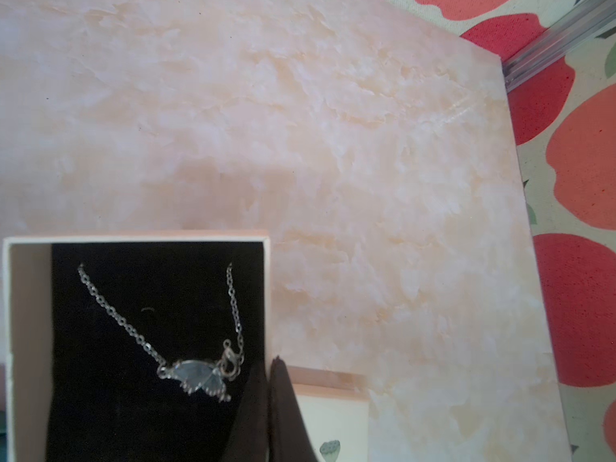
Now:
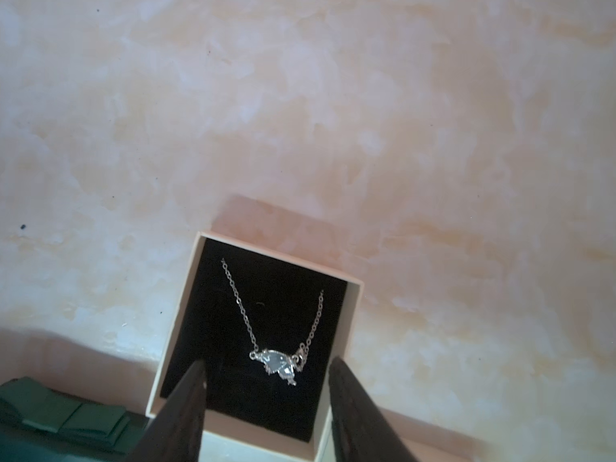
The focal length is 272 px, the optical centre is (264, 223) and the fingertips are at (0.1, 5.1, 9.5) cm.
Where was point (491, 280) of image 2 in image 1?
[343, 263]
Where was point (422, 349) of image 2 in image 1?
[309, 317]
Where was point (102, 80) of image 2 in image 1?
[50, 146]
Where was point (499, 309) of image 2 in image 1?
[350, 281]
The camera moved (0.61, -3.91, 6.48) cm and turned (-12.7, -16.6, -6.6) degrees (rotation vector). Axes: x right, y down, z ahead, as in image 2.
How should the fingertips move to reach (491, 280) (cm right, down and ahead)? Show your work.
Match in image 1: (343, 263)
Lens distortion: small
Without the rotation = (343, 263) rotated by (12.7, 16.6, 6.6) degrees = (435, 218)
Shift in y = 218 − 280 = -62 px
Pixels from centre = 218 − 223 = -5 px
Depth = (focal length × move down − pixels from centre × move ahead) ÷ shift = (272 × (-3.91) − (-5) × 6.48) ÷ (-62) = (-1063.52 − (-32.4)) ÷ (-62) = -1031.12 ÷ (-62) = 16.6 cm
Right of the camera ≈ 13.9 cm
Down from the camera ≈ 3.3 cm
From the fingertips = (right, down, depth) − fingertips = (13.9, 3.3, 16.6) − (0.1, 5.1, 9.5) = (13.8, -1.8, 7.1) cm
Between the fingers? no
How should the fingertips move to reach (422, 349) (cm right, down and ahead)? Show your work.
Match in image 1: (309, 317)
Lens distortion: small
Without the rotation = (309, 317) rotated by (12.7, 16.6, 6.6) degrees = (383, 268)
Shift in y = 268 − 349 = -81 px
Pixels from centre = 268 − 223 = 45 px
Depth = (focal length × move down − pixels from centre × move ahead) ÷ shift = (272 × (-3.91) − 45 × 6.48) ÷ (-81) = (-1063.52 − 291.6) ÷ (-81) = -1355.12 ÷ (-81) = 16.7 cm
Right of the camera ≈ 9.7 cm
Down from the camera ≈ 7.3 cm
From the fingertips = (right, down, depth) − fingertips = (9.7, 7.3, 16.7) − (0.1, 5.1, 9.5) = (9.6, 2.2, 7.2) cm
Between the fingers? no
